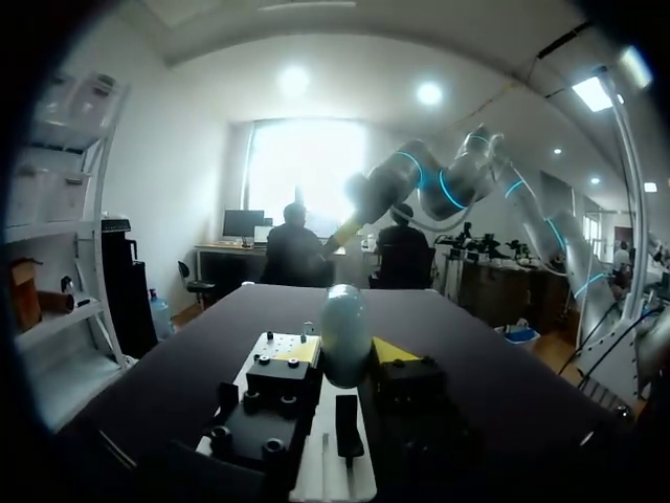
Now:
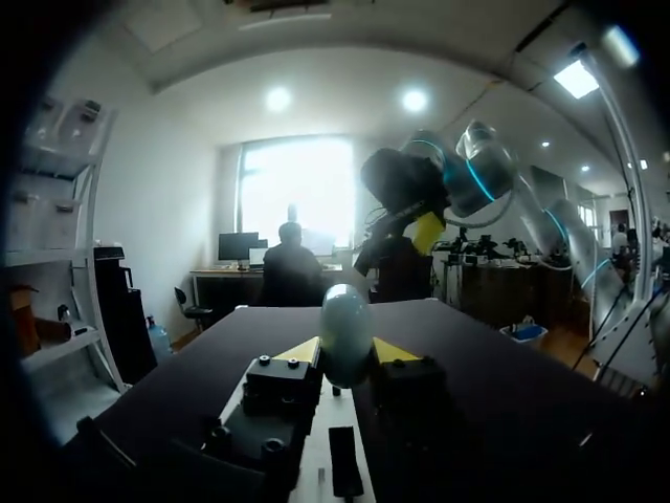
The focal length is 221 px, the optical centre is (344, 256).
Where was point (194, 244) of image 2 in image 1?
[199, 219]
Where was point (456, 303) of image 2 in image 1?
[455, 297]
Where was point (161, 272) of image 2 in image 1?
[166, 246]
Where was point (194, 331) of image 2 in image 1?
[195, 305]
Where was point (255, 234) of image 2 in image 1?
[261, 212]
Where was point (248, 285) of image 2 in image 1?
[252, 262]
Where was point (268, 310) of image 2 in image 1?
[273, 289]
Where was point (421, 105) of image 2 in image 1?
[436, 98]
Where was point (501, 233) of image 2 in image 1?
[505, 233]
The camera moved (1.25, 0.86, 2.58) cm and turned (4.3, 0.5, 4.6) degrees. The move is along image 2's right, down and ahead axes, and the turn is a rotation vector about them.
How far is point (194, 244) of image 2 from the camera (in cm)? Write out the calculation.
Same point in image 1: (199, 219)
Lens distortion: too large to triangulate
Estimated depth ≈ 216.2 cm
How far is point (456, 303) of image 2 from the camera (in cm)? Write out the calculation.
Same point in image 1: (455, 297)
Lens distortion: too large to triangulate
Estimated depth ≈ 224.3 cm
